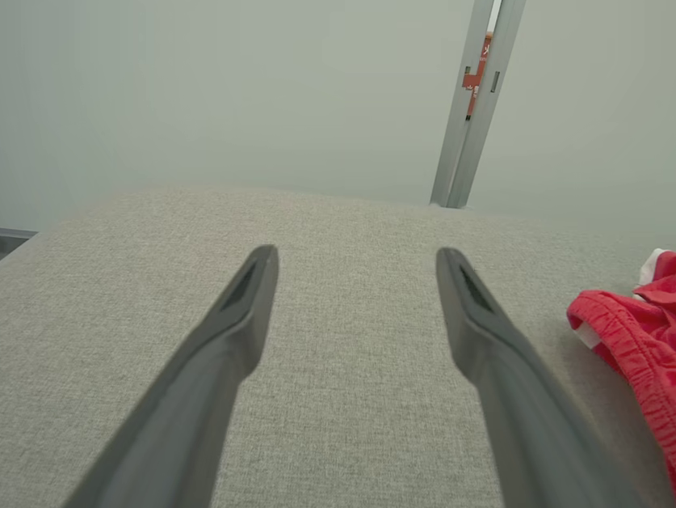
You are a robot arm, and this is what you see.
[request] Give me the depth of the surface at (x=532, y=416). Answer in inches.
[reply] 2.5 in.
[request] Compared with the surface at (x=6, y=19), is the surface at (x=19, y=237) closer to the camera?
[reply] No.
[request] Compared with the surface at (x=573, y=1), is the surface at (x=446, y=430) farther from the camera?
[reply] No.
